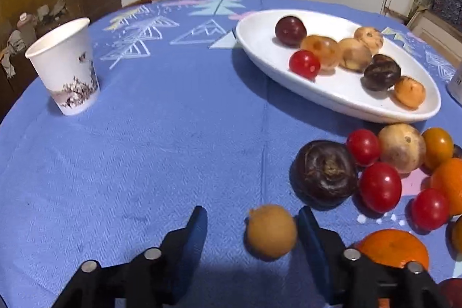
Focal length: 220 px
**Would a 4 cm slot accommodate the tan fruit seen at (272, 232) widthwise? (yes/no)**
Yes

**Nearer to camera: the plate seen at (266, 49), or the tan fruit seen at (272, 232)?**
The tan fruit

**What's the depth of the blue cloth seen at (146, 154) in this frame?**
About 15.1 cm

